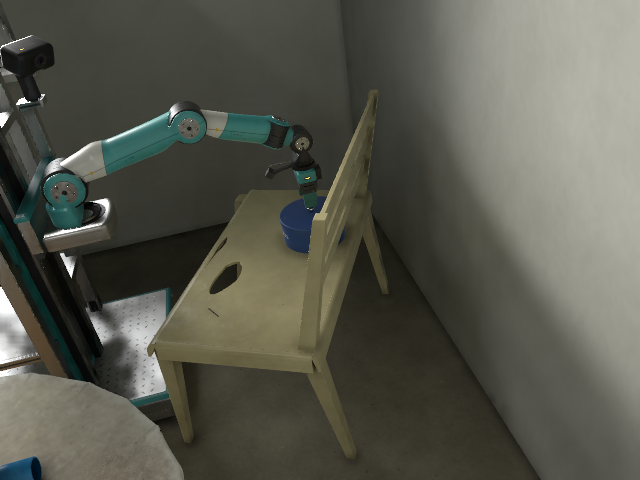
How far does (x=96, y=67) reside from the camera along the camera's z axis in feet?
7.451

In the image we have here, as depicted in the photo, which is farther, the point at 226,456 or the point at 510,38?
the point at 226,456

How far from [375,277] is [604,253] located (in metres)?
1.314

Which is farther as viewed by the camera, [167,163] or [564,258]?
[167,163]

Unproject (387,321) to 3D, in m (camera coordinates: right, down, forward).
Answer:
(0.244, 0.295, 2.042)

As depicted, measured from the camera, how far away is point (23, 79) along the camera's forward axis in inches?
61.71

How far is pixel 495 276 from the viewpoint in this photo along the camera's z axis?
1458mm

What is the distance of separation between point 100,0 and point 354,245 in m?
1.390

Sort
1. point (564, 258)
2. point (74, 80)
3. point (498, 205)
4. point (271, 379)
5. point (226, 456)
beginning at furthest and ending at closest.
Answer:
1. point (74, 80)
2. point (271, 379)
3. point (226, 456)
4. point (498, 205)
5. point (564, 258)

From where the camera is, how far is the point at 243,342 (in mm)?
1416

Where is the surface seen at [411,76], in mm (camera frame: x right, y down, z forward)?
(280, -500, 1725)

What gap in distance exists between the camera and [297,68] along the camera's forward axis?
2.458 meters

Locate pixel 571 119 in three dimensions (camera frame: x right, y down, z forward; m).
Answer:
(0.441, -0.211, 0.989)

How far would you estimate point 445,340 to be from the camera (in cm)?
192.8

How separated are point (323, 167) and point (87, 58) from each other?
3.693 ft

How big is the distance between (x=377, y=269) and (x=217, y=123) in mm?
898

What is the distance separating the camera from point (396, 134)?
6.597 feet

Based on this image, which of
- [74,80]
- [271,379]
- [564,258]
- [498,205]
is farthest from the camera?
[74,80]

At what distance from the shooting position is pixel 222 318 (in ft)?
4.933

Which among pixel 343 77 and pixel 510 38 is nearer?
pixel 510 38

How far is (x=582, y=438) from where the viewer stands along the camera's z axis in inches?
47.62

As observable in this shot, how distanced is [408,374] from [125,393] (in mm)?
885

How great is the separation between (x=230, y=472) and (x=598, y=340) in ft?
3.478
